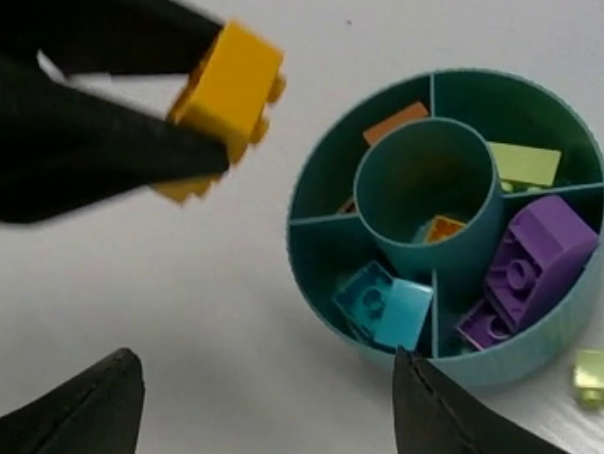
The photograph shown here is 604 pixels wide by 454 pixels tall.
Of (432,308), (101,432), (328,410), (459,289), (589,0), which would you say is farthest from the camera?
(589,0)

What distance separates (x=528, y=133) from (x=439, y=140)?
6.5cm

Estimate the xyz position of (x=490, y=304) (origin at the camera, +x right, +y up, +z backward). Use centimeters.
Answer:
(9.3, -3.8, -32.8)

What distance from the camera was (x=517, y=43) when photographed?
0.443m

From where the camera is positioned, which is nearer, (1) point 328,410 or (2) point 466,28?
(1) point 328,410

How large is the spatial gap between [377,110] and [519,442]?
279mm

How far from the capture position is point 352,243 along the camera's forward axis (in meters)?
0.351

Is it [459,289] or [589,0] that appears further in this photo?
[589,0]

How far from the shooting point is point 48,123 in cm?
18.1

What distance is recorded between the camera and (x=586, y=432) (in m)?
0.331

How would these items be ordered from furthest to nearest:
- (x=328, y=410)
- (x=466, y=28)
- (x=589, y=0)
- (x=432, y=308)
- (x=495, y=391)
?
(x=466, y=28)
(x=589, y=0)
(x=328, y=410)
(x=495, y=391)
(x=432, y=308)

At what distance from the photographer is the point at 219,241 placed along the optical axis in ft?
1.540

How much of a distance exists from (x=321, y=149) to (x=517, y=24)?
0.614 ft

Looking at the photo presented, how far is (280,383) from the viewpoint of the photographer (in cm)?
40.6

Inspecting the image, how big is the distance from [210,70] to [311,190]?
0.166 meters

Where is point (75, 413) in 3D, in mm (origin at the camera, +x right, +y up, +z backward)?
(-35, -29, -101)

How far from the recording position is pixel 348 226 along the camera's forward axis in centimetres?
33.2

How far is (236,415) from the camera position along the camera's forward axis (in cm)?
40.8

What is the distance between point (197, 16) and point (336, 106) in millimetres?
276

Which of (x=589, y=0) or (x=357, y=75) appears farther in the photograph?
(x=357, y=75)

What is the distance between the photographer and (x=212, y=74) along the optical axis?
19.3 cm

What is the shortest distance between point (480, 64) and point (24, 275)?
37.7 centimetres

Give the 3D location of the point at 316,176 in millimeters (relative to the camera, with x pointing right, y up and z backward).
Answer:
(8, 26, -356)
